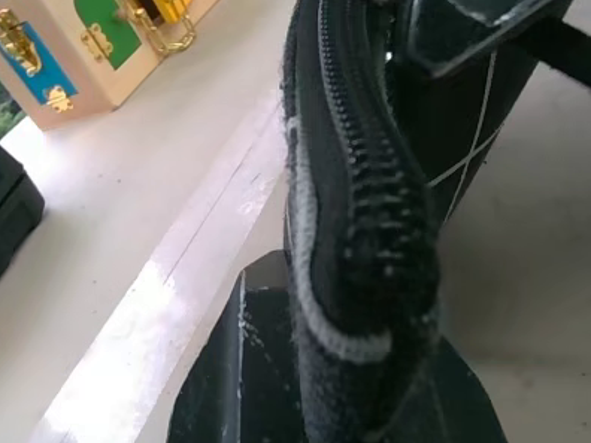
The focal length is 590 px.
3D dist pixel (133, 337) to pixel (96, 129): 10.2in.
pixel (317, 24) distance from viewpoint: 2.6in.
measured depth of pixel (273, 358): 2.6in.
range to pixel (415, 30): 2.6in.
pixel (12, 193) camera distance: 13.3in.
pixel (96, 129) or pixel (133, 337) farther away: Pixel (96, 129).
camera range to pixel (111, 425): 7.5in.
